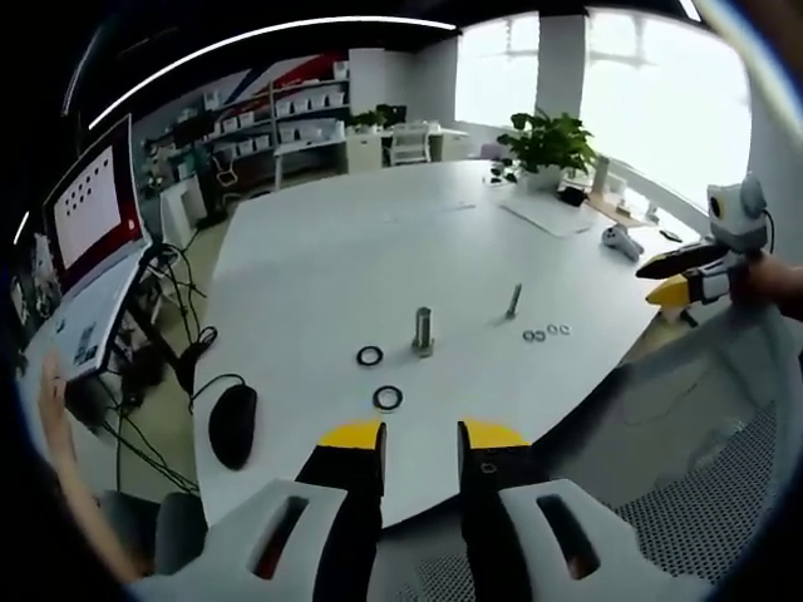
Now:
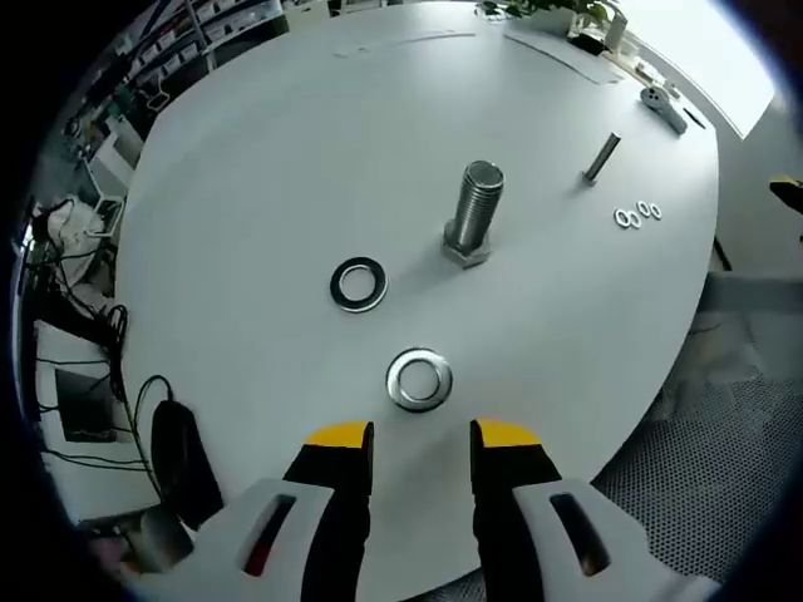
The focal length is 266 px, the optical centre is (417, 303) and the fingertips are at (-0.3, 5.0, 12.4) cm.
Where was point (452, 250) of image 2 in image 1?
[415, 347]
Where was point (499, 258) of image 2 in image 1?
[441, 354]
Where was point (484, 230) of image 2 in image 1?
[428, 339]
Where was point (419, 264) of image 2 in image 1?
[400, 351]
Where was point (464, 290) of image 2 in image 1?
[418, 366]
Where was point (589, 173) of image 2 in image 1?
[509, 310]
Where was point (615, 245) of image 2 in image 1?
[518, 351]
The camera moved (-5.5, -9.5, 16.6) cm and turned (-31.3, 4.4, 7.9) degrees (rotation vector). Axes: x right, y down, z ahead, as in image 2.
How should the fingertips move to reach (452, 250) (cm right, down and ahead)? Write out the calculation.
In image 1: (415, 347)
Lens distortion: small
Without the rotation = (415, 347) rotated by (31.3, -4.4, -7.9) degrees = (389, 198)
Parallax in x = 389 − 452 = -63 px
Pixels from centre = 389 − 417 = -28 px
Depth = (focal length × move right − pixels from centre × move ahead) ÷ parallax = (266 × (-5.5) − (-28) × 16.6) ÷ (-63) = (-1463 − (-464.8)) ÷ (-63) = -998.2 ÷ (-63) = 15.8 cm
Right of the camera = (x − centre x) × depth ÷ focal length = (452 − 417) × 15.8 ÷ 266 = 2.1 cm
Down from the camera = (y − centre y) × depth ÷ focal length = (250 − 303) × 15.8 ÷ 266 = -3.1 cm
From the fingertips = (right, down, depth) − fingertips = (2.1, -3.1, 15.8) − (-0.3, 5.0, 12.4) = (2.4, -8.1, 3.4) cm
Between the fingers? no
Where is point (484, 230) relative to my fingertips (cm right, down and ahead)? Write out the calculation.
In image 1: (428, 339)
Lens distortion: small
Without the rotation = (428, 339) rotated by (31.3, -4.4, -7.9) degrees = (402, 187)
Parallax in x = 402 − 484 = -82 px
Pixels from centre = 402 − 417 = -15 px
Depth = (focal length × move right − pixels from centre × move ahead) ÷ parallax = (266 × (-5.5) − (-15) × 16.6) ÷ (-82) = (-1463 − (-249)) ÷ (-82) = -1214 ÷ (-82) = 14.8 cm
Right of the camera ≈ 4.0 cm
Down from the camera ≈ -4.3 cm
From the fingertips = (right, down, depth) − fingertips = (4.0, -4.3, 14.8) − (-0.3, 5.0, 12.4) = (4.3, -9.3, 2.4) cm
Between the fingers? no
